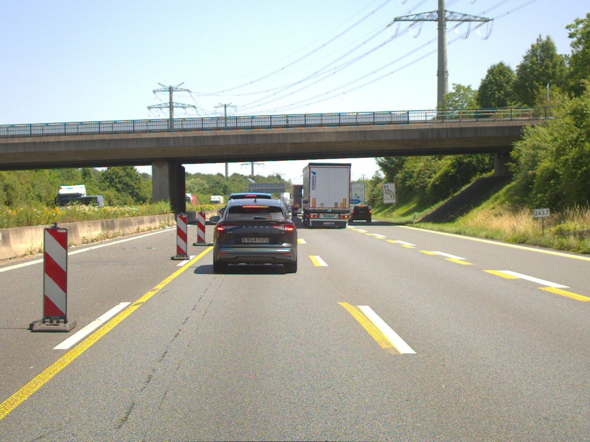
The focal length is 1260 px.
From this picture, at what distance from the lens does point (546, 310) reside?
18.1 meters

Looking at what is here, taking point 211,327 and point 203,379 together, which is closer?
point 203,379

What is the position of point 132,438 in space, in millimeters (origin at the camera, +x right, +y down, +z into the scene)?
(-1043, 1394, 8106)

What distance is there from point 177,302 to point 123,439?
11.1 m

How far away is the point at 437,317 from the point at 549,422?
26.7 feet

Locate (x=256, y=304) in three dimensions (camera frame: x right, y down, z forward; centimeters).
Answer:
(-57, 122, 1864)

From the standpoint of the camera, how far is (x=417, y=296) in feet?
68.4

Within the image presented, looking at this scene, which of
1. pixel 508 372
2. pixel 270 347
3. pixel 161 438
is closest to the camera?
pixel 161 438

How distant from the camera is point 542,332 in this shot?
1511cm

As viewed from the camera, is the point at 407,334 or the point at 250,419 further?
the point at 407,334

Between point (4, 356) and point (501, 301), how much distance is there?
31.4ft

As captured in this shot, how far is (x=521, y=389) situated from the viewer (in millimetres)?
10336

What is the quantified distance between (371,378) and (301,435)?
2765mm

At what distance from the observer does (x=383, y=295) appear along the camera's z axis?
20.8 meters

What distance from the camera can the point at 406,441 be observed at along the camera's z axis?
8002 millimetres

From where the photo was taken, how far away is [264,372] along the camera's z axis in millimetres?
11220

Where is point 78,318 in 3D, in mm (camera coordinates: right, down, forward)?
(-2525, 1127, 14684)

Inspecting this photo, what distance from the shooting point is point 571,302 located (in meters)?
19.7

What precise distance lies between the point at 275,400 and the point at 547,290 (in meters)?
13.6

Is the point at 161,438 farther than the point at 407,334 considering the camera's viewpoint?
No

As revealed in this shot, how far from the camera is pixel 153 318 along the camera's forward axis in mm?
16363

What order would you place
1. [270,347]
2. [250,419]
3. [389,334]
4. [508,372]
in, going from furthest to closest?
1. [389,334]
2. [270,347]
3. [508,372]
4. [250,419]

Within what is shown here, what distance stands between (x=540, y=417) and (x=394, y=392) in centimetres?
149
